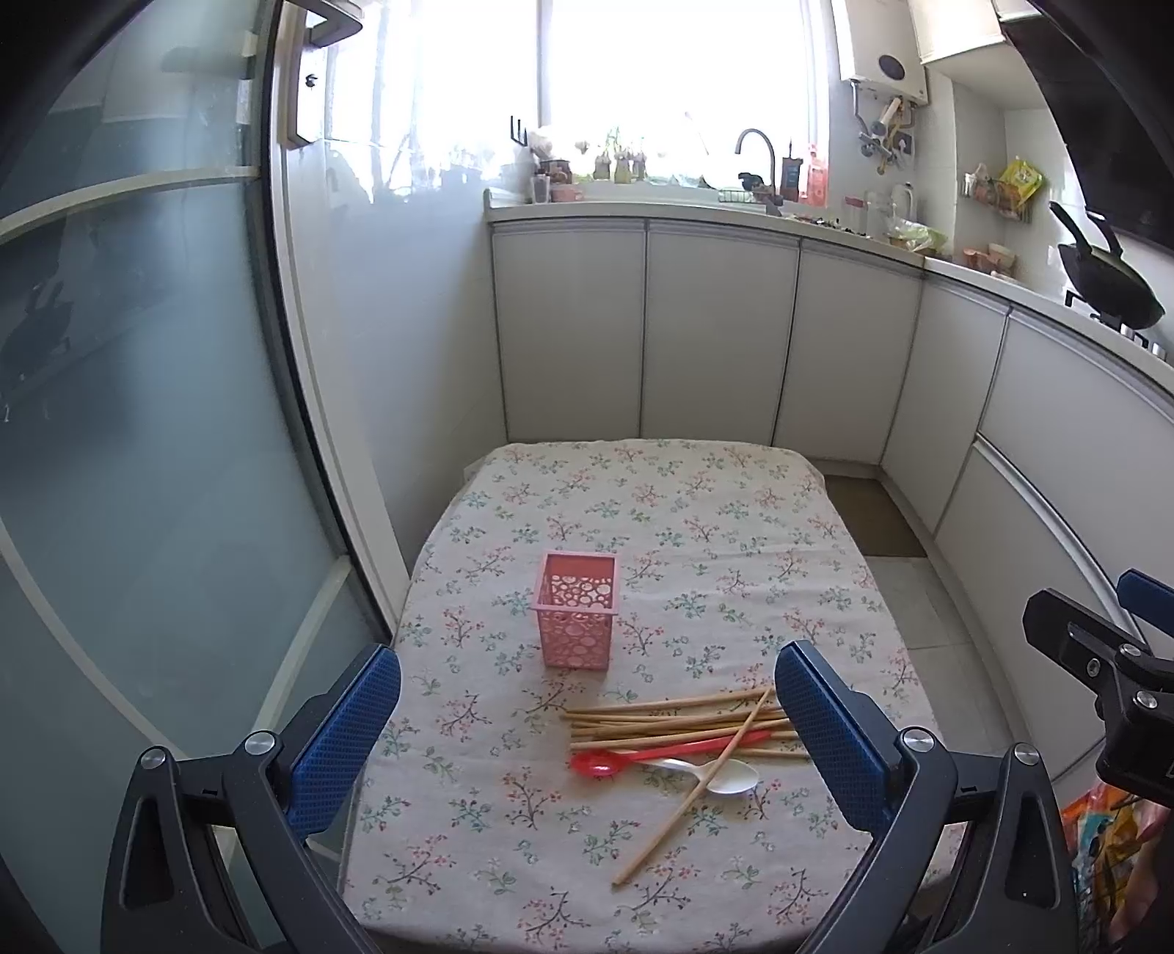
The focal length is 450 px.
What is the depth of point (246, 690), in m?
0.248
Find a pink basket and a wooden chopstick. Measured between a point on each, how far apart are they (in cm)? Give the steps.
Pink basket: pixel (560, 607), depth: about 39.6 cm
Wooden chopstick: pixel (715, 766), depth: about 35.1 cm
Gap in the image plane: about 19.9 cm
Depth gap = 39.6 - 35.1 = 4.5 cm
Straight-line distance = sqrt(gap in the image plane^2 + depth gap^2) = sqrt(19.9^2 + 4.5^2) = 20.4 cm
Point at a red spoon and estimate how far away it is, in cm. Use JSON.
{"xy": [596, 763], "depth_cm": 36.1}
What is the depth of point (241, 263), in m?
0.219
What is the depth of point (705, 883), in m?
0.272
